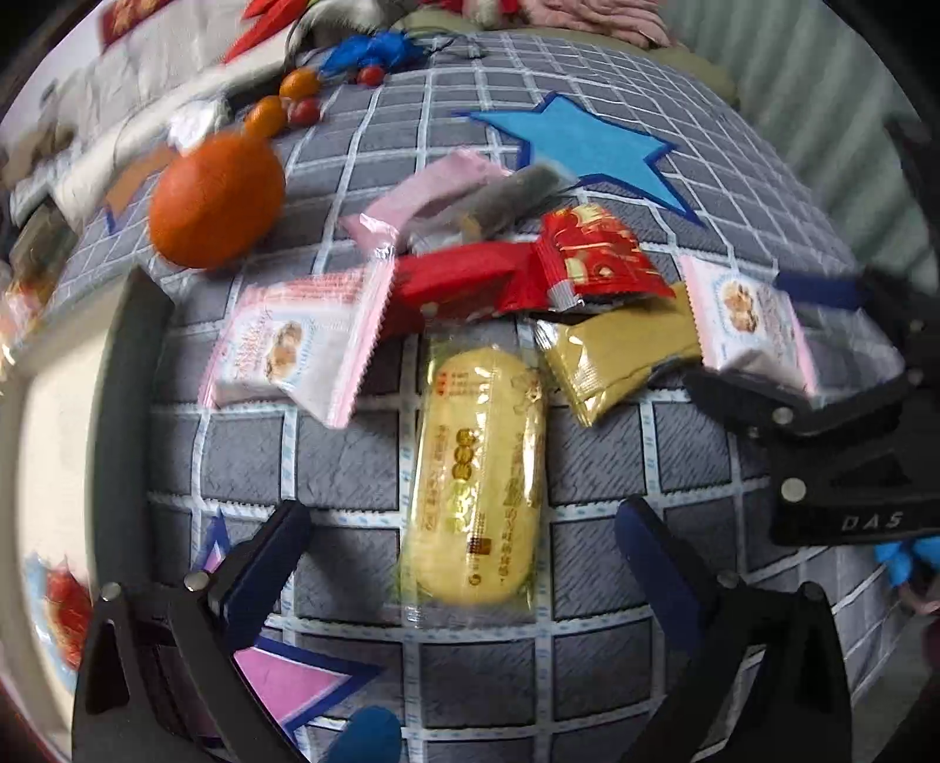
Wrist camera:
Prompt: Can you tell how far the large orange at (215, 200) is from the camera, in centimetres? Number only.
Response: 10.5

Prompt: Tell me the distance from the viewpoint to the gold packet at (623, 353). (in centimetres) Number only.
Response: 11.1

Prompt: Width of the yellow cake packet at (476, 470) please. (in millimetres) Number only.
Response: 37

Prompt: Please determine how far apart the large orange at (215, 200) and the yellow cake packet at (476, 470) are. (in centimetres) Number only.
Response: 14.6

